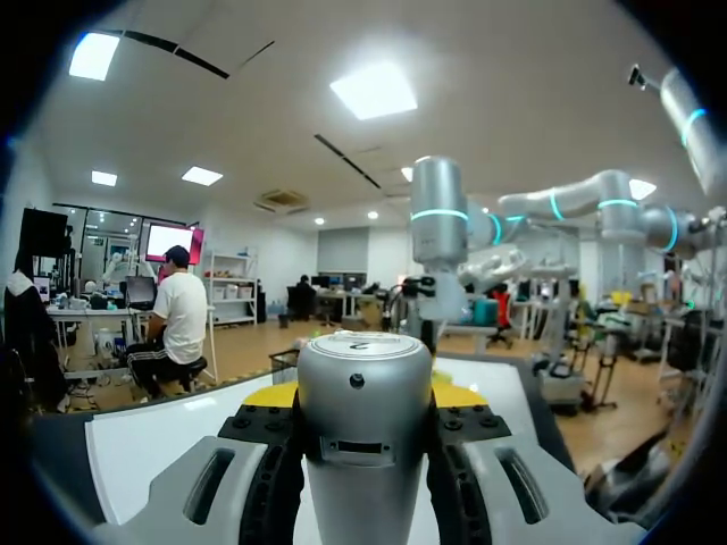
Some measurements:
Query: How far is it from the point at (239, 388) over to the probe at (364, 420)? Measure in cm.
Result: approx. 49.8 cm
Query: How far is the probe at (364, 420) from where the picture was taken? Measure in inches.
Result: approx. 2.7 in
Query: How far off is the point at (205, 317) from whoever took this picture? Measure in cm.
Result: approx. 139.8 cm
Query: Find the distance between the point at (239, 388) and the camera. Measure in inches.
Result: approx. 17.0 in
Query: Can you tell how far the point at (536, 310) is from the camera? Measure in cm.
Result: approx. 406.7 cm
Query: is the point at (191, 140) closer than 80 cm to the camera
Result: no
